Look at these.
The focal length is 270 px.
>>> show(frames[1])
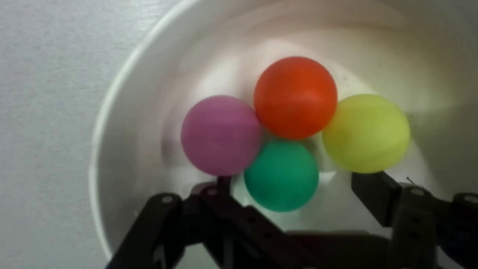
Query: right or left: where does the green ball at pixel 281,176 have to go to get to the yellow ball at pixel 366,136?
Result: right
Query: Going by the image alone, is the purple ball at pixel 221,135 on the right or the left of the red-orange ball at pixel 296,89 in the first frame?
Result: left
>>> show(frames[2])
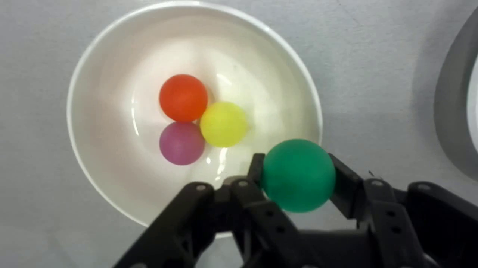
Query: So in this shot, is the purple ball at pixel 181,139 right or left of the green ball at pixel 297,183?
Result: left
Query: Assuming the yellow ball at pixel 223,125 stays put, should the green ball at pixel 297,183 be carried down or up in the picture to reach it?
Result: up
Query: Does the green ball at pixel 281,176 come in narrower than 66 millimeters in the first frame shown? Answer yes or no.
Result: yes
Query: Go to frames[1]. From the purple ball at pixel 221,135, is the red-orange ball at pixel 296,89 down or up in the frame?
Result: up
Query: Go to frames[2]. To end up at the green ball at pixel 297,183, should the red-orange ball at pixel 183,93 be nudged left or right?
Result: right
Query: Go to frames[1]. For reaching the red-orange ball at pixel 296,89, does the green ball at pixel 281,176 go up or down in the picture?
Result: up
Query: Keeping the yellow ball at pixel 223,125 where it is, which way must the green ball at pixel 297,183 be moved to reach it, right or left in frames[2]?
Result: left
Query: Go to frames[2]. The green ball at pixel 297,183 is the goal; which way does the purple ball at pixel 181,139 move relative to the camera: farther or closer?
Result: closer
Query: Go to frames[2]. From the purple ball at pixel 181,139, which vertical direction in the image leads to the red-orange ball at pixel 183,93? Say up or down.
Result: up
